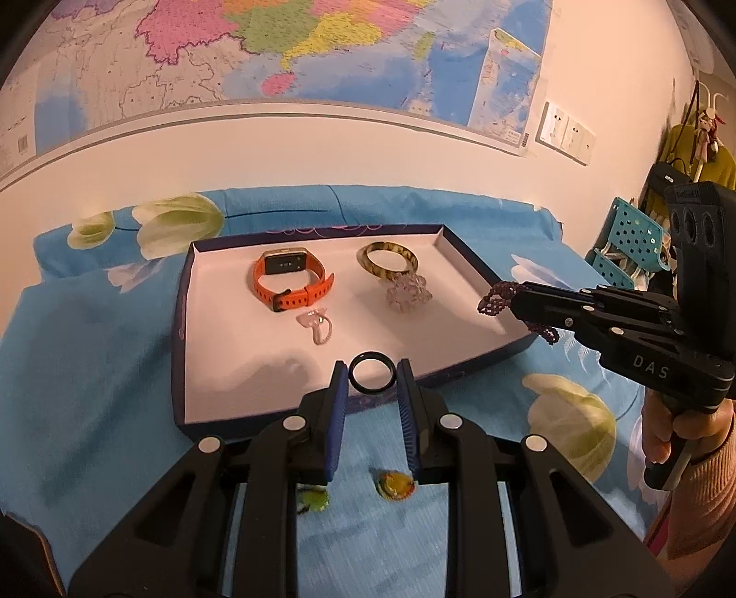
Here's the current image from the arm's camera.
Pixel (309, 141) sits 30.5 cm from the camera.
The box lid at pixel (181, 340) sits 16.2 cm from the camera.
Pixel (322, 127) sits 29.9 cm from the camera.
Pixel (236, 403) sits 16.2 cm from the camera.
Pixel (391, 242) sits 33.2 cm from the camera.
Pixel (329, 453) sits 7.3 cm from the camera.
